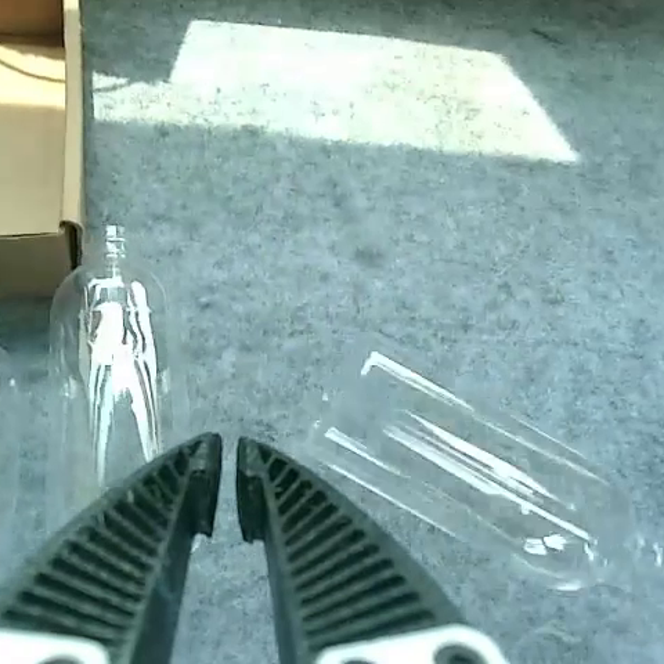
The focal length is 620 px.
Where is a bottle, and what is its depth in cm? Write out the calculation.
Pixel: (112, 346)
Edge pixels: (52, 375), (182, 377)
Span in the image = √((182 - 52)² + (377 - 375)²) = 130 px
True span ≈ 4.4 cm
Distance = focal length · true span / span in the image = 620 · 4.4 / 130 = 21.0 cm
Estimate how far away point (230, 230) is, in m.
0.258
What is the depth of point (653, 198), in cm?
31.1
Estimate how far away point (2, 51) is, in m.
0.287
